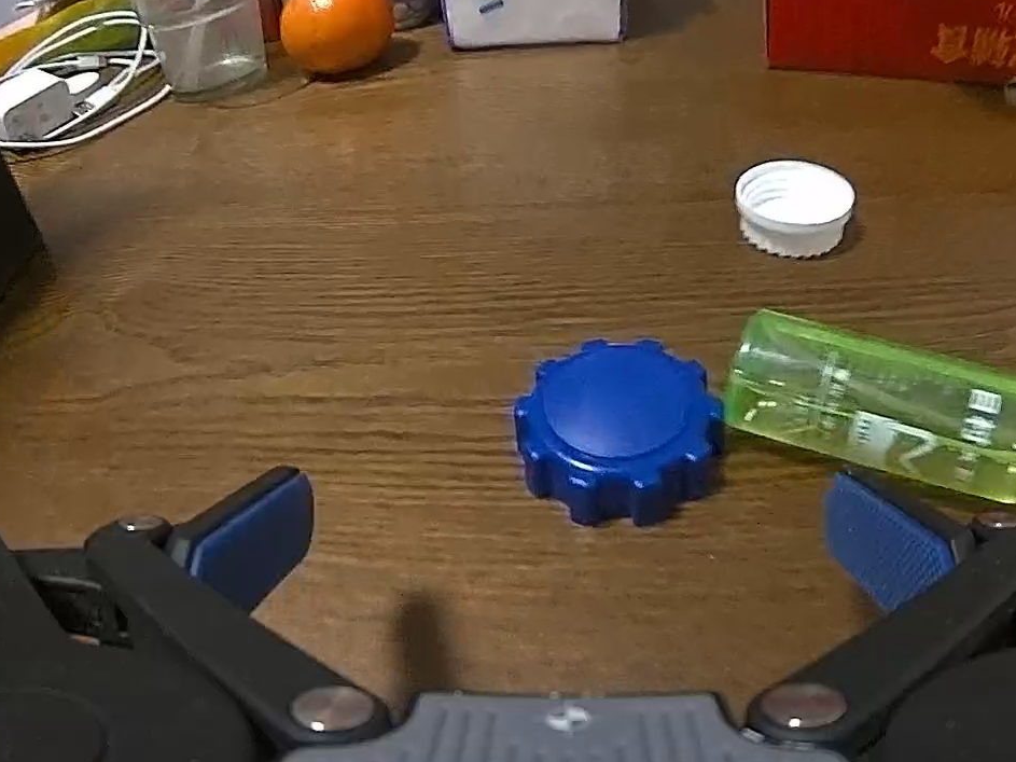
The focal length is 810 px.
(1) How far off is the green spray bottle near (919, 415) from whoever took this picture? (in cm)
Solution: 17.7 centimeters
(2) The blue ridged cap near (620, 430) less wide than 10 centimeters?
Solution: yes
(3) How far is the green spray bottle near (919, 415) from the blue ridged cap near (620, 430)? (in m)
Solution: 0.073 meters
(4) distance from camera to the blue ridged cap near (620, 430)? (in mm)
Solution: 194 millimeters
